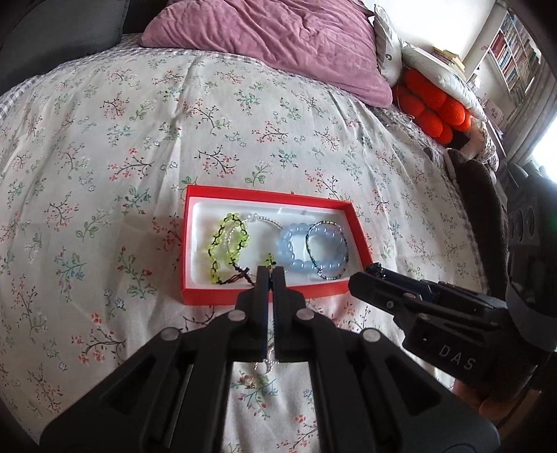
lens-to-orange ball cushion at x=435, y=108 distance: 576 mm.
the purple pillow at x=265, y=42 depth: 428 mm.
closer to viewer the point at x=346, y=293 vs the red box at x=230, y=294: The red box at x=230, y=294.
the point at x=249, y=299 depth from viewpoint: 93 mm.
